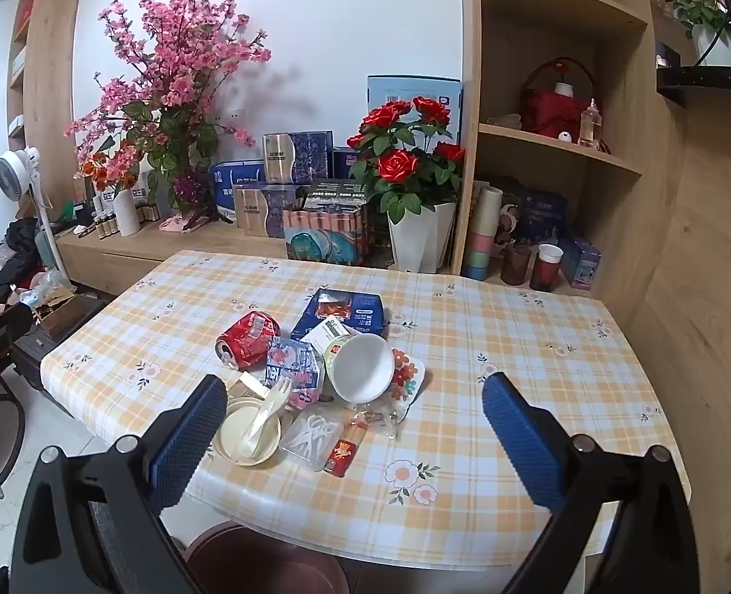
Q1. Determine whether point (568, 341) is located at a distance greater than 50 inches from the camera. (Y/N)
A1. N

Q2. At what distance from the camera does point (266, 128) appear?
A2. ~0.992 meters

